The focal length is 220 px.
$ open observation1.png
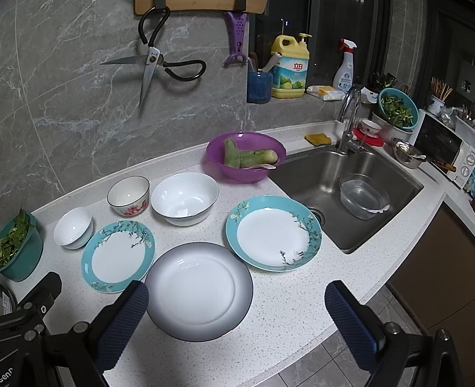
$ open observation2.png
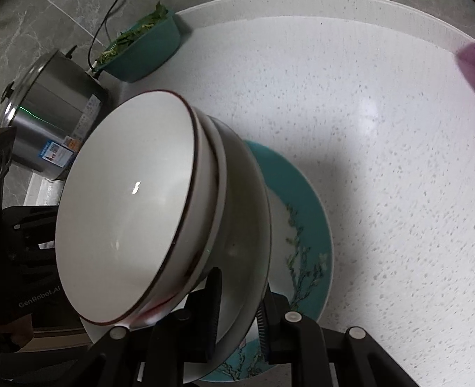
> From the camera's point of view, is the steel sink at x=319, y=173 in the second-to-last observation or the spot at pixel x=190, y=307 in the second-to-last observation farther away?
steel sink at x=319, y=173 in the second-to-last observation
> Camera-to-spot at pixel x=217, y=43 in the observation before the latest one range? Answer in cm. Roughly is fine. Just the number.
48
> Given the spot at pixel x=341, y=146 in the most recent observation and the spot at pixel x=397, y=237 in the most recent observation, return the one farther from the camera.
spot at pixel x=341, y=146 in the most recent observation
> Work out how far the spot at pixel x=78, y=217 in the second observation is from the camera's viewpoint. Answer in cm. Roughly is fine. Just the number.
12
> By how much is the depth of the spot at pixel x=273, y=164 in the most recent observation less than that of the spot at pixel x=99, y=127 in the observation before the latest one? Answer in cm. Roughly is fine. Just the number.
30
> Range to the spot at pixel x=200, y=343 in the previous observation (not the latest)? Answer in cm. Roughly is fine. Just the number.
29
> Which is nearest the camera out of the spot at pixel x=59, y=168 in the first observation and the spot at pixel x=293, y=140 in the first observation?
spot at pixel x=59, y=168 in the first observation
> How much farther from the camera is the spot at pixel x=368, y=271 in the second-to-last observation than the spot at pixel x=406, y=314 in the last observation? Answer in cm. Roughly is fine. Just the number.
27
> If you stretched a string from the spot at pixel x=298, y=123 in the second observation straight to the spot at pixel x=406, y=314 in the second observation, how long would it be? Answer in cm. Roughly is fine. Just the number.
22
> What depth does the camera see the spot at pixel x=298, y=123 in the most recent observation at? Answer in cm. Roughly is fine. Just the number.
22
